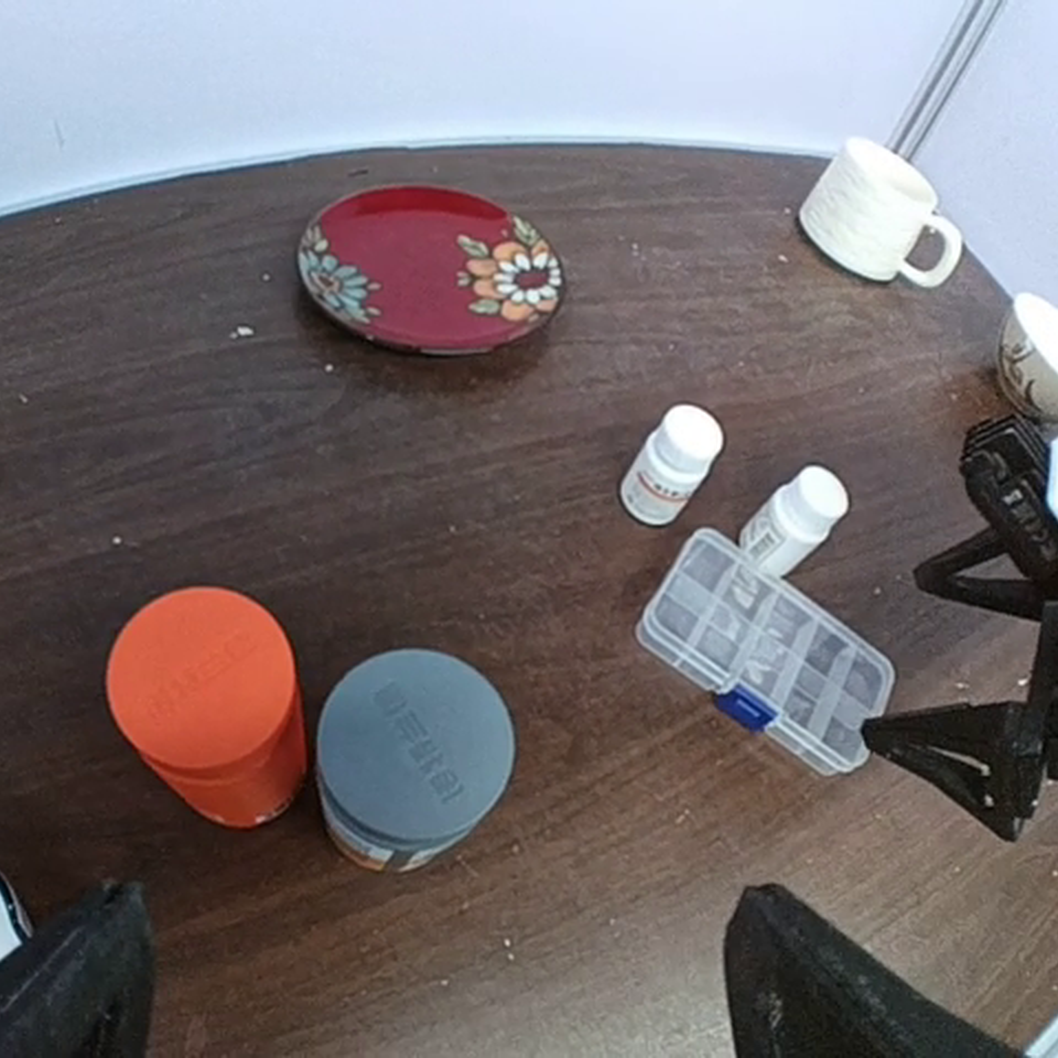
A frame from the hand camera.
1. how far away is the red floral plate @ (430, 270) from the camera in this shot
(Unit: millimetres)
About 424 millimetres.
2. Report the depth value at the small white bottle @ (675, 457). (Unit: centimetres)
About 32.1 centimetres.
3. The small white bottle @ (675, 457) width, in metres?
About 0.032 metres.
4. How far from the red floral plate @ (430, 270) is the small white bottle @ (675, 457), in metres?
About 0.197 metres.
